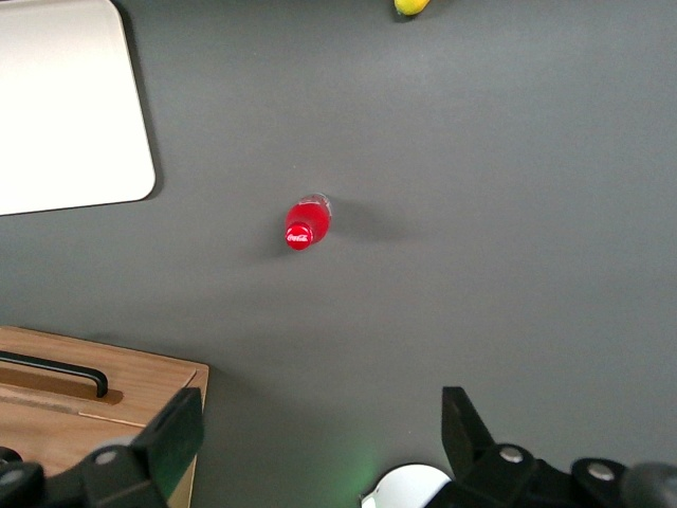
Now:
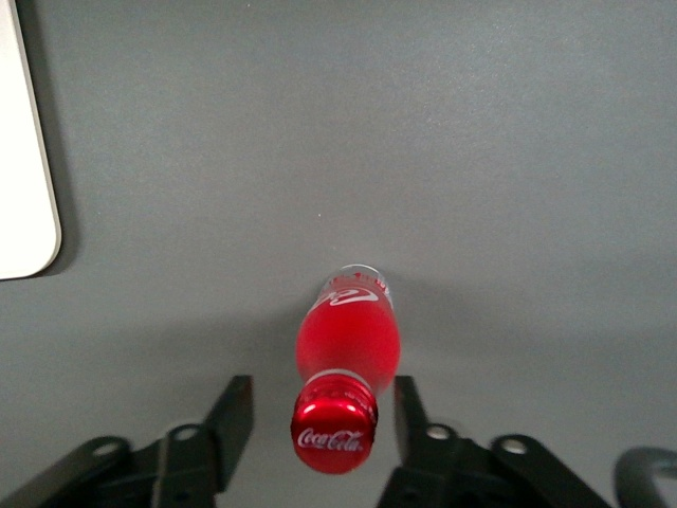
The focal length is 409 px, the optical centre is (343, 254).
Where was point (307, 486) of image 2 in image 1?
[289, 311]
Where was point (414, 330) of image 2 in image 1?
[343, 227]
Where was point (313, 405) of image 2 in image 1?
[292, 228]
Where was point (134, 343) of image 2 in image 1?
[195, 236]
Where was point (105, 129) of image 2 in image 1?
[177, 119]
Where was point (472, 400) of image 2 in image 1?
[374, 264]
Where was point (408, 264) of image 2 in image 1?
[340, 192]
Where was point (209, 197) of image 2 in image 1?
[235, 156]
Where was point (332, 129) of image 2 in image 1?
[300, 121]
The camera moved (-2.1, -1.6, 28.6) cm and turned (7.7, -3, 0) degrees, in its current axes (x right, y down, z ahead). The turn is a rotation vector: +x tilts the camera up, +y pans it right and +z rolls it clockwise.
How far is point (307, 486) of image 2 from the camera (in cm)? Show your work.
Match in image 1: (289, 311)
Lens distortion: small
Without the rotation = (289, 311) rotated by (-7.7, 3, 0) degrees = (309, 368)
Disparity in y = 368 - 486 = -118 px
Pixels from centre = 368 - 254 = 114 px
Depth = (focal length * move down - pixels from centre * move ahead) / disparity = (409 * (-1.6) - 114 * 28.6) / (-118) = (-654.4 - 3260.4) / (-118) = -3914.8 / (-118) = 33.2 cm
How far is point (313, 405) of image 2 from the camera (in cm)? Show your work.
Match in image 1: (292, 228)
Lens distortion: small
Without the rotation = (292, 228) rotated by (-7.7, 3, 0) degrees = (314, 283)
Disparity in y = 283 - 405 = -122 px
Pixels from centre = 283 - 254 = 29 px
Depth = (focal length * move down - pixels from centre * move ahead) / disparity = (409 * (-1.6) - 29 * 28.6) / (-122) = (-654.4 - 829.4) / (-122) = -1483.8 / (-122) = 12.2 cm
